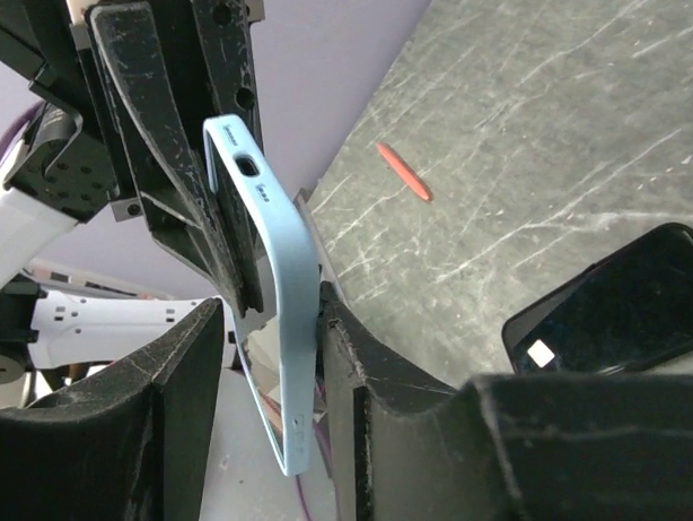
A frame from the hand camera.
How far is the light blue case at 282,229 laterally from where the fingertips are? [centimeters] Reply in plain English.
Approximately 0.3 cm to the right.
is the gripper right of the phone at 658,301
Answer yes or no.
No
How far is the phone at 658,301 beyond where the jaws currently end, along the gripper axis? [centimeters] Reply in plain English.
About 9.1 cm, forward only.
